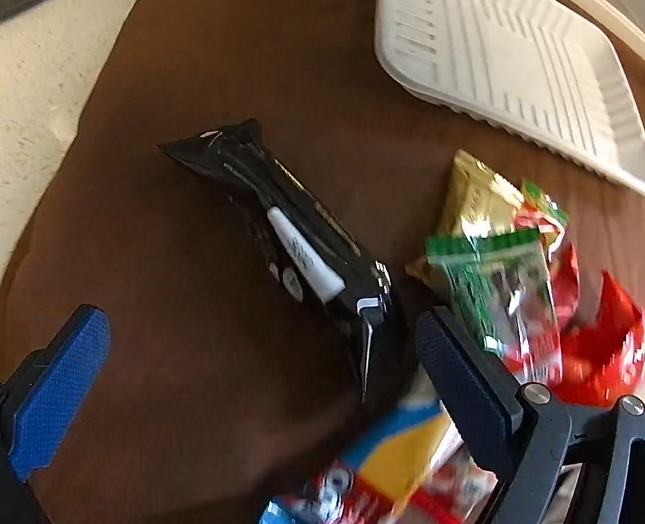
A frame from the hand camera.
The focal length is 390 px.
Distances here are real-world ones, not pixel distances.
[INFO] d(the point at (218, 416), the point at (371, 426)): 0.070m
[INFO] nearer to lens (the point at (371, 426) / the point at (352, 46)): the point at (371, 426)
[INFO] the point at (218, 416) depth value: 0.157m
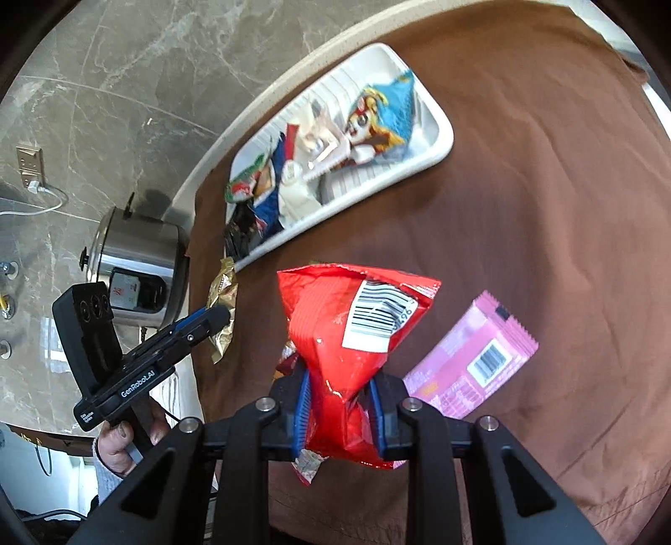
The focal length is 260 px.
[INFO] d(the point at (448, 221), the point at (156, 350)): 0.223m
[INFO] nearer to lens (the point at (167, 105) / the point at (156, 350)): the point at (156, 350)
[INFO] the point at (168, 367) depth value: 0.146m
